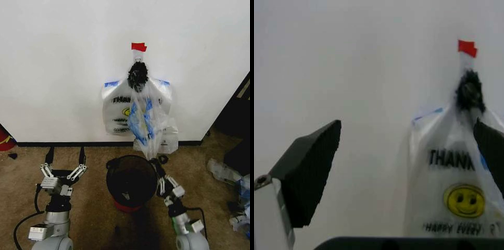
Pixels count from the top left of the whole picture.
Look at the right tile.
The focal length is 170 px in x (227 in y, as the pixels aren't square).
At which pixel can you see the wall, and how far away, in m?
[406,125], 0.456 m

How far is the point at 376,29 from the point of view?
444 mm

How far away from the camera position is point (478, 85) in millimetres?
429

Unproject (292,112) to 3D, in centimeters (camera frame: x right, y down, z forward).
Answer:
(-21.3, -2.3, 44.0)

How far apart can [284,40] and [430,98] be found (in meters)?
0.389

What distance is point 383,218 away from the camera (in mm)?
458

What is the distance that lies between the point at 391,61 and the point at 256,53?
329mm

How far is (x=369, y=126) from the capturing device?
451 millimetres

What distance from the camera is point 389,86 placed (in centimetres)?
45.0

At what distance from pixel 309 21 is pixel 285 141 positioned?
233mm

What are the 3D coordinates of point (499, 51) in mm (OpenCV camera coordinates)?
(350, -161, 463)

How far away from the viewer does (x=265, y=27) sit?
0.431 meters

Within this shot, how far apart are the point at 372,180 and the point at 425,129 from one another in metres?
0.175

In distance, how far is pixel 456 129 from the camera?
1.413ft

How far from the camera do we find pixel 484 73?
46.2 cm
